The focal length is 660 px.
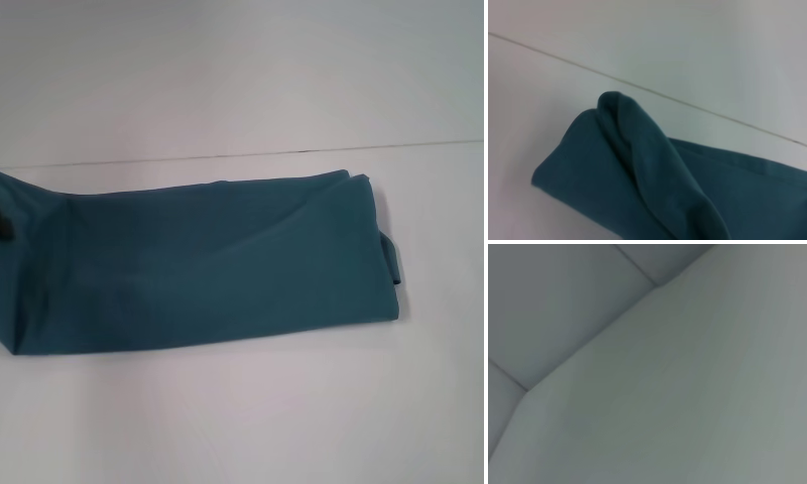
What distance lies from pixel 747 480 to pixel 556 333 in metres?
0.659

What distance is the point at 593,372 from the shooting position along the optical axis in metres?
1.008

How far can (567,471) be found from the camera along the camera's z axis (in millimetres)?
835

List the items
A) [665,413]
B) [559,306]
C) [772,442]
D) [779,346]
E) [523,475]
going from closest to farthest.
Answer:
[772,442]
[779,346]
[665,413]
[523,475]
[559,306]

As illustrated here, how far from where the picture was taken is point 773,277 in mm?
741

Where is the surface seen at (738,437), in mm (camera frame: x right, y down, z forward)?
(79, 64, 578)

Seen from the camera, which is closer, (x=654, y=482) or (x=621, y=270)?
(x=654, y=482)

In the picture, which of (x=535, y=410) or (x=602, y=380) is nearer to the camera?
(x=602, y=380)

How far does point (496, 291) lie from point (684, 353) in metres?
0.425

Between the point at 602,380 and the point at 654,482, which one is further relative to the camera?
the point at 602,380

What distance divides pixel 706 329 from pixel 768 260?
0.342 feet

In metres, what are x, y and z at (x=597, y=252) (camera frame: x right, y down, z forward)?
(-0.075, -0.167, 1.002)

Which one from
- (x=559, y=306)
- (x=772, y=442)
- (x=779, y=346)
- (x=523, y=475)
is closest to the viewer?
(x=772, y=442)

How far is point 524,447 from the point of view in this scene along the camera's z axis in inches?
40.91

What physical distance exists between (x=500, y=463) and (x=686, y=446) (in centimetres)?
53.5

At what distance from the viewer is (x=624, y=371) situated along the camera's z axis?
0.912 metres

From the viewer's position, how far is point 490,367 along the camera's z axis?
3.928 ft

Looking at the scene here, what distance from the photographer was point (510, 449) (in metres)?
1.092

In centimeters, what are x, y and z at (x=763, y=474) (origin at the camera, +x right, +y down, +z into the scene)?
(9.0, 8.6, 51.4)

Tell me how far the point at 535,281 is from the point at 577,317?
0.295ft

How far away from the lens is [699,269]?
94.2 centimetres

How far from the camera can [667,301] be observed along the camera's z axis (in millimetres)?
958

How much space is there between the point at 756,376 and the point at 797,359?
0.163ft
